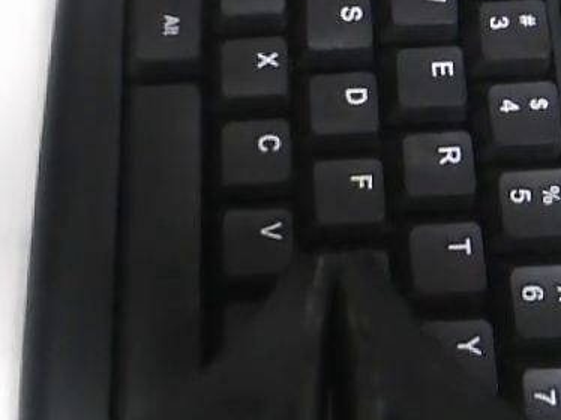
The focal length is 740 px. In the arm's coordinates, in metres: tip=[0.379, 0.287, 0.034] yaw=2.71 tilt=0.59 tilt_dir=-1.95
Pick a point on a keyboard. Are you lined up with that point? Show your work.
Keyboard: at (375, 29)
Where the gripper would land: (332, 341)
Offset right in the image ≈ 0.009 m
Offset up in the image ≈ 0.067 m
Image right, in the arm's axes = (cos(yaw), sin(yaw)) = (cos(2.71), sin(2.71)) = (-0.908, 0.418)
Image up, in the arm's axes = (-sin(yaw), cos(yaw)) = (-0.418, -0.908)
Move = offset right × image right + offset up × image up = 0.009 × (-0.908, 0.418) + 0.067 × (-0.418, -0.908) = (-0.036, -0.057) m
Target = tip + move = (0.379, 0.287) + (-0.036, -0.057) = (0.343, 0.230) m
Distance to move = √((-0.036)² + (-0.057)²) = 0.067 m
Lined up (within 0.02 m)? 0.067 ≥ 0.02, so no
